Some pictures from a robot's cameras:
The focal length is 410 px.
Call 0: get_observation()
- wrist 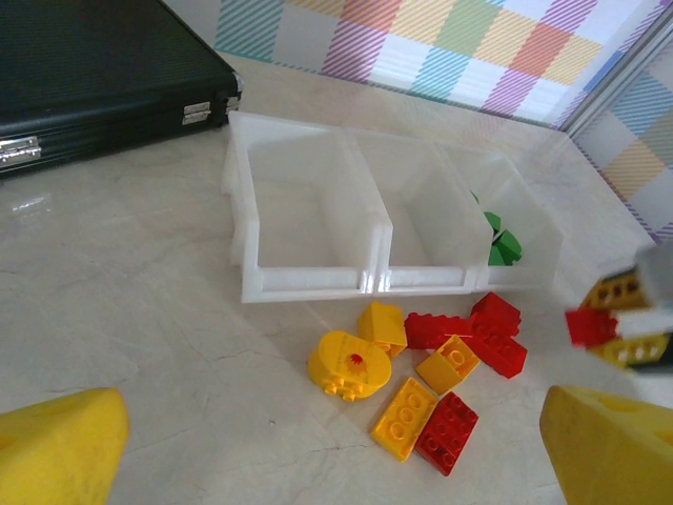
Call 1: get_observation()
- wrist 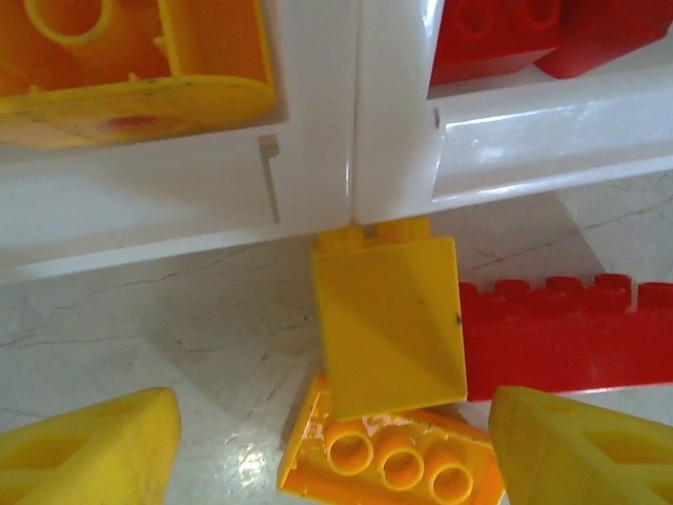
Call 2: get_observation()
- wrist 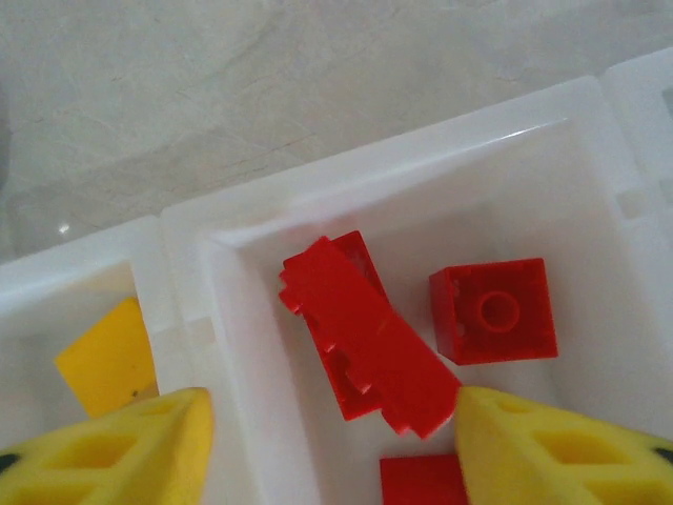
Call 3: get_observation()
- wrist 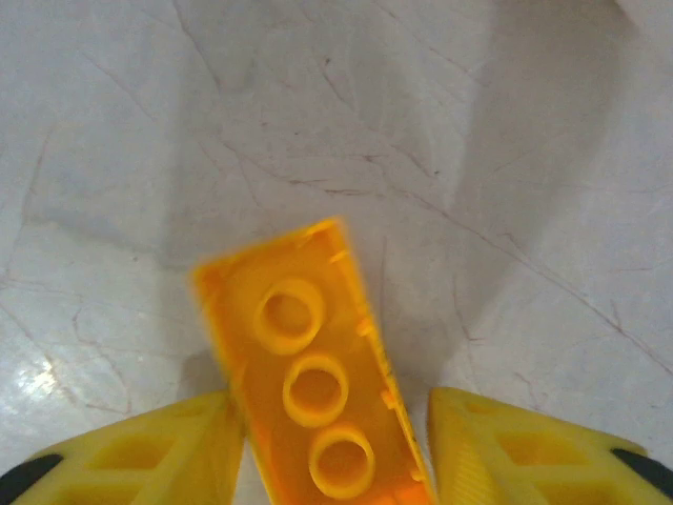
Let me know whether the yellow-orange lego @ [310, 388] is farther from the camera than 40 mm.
yep
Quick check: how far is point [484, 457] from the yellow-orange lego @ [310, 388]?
My estimate is 34 mm.
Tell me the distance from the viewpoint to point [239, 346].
The camera is 81 mm from point [239, 346].
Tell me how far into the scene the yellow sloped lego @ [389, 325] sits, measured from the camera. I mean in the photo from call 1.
I'd estimate 92 mm.
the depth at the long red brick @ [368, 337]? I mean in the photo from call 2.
I'd say 121 mm.
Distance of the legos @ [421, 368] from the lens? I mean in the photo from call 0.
Roughly 371 mm.
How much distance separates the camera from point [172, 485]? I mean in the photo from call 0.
Approximately 262 mm.
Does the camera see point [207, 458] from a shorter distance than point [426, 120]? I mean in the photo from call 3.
yep
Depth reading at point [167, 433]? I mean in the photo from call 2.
Estimated at 70 mm.
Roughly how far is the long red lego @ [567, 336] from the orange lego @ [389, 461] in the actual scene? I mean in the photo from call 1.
It comes to 59 mm.
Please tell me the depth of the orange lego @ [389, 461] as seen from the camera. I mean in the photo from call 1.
Maybe 117 mm.
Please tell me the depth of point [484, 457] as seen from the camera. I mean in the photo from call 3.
Approximately 62 mm.
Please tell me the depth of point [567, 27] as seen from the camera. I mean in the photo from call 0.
734 mm, roughly.
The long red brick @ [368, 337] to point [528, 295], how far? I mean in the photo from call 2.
59 mm or so.
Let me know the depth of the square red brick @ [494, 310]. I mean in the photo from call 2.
139 mm or so.
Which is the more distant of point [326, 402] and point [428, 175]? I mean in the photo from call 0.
Point [428, 175] is further.
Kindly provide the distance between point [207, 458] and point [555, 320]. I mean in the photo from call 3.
Just about 85 mm.
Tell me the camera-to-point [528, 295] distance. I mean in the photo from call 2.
Its depth is about 138 mm.
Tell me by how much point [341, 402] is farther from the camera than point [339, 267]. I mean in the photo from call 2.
My estimate is 24 mm.
